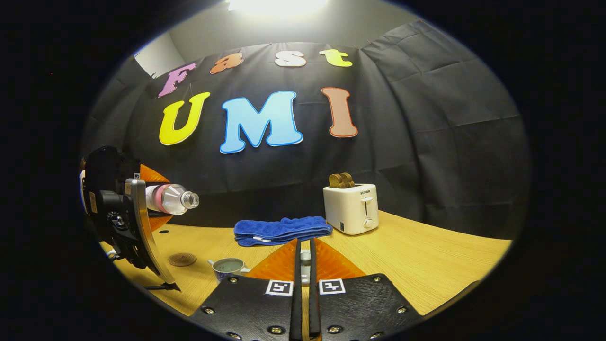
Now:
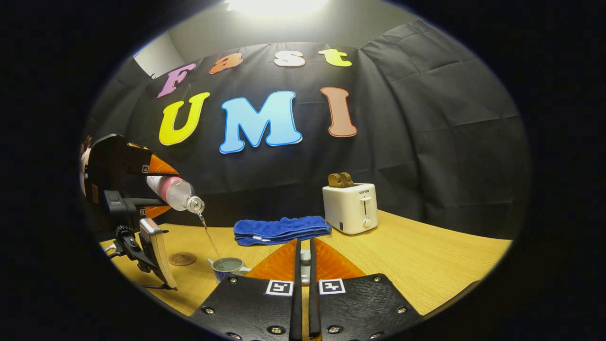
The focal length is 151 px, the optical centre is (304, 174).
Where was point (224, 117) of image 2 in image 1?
[224, 117]
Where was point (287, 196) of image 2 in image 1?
[287, 196]
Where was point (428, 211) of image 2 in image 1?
[428, 212]
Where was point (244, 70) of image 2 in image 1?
[244, 70]
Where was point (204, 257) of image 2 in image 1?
[204, 258]
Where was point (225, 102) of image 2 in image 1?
[225, 102]
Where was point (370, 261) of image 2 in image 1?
[371, 261]
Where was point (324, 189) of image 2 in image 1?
[324, 190]
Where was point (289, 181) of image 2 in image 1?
[290, 181]
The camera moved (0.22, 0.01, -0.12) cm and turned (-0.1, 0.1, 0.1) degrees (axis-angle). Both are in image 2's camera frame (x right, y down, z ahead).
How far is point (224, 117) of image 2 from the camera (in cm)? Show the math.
In image 1: (224, 117)
Lens distortion: too large to triangulate
Depth by eye ≈ 63.1 cm
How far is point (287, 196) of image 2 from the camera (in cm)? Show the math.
In image 1: (287, 196)
Lens distortion: small
Corrected for the turn = (287, 196) rotated by (0.1, -0.1, -0.1) degrees = (287, 196)
Parallax in x = 287 - 287 = 0 px, too small to triangulate
Depth by eye ≈ 64.2 cm
